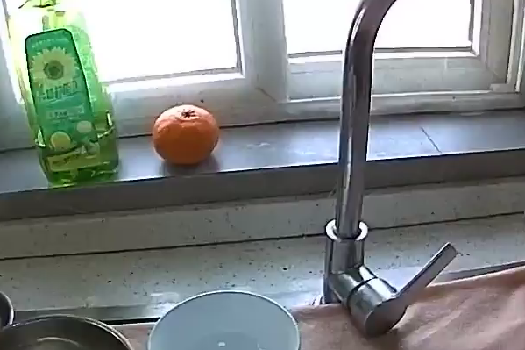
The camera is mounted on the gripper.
Operator: To crop away whatever lies beyond the orange located at (186, 132), on the side opposite the tall chrome faucet, which edge of the image would you trim, left or right? Answer in JSON.
Robot: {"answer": "left"}
Operator: If a card slides sideways across the lens and the tall chrome faucet is still visible after the orange located at (186, 132) is hidden, which side did the card come from, left or right? Answer in JSON.
Robot: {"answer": "left"}
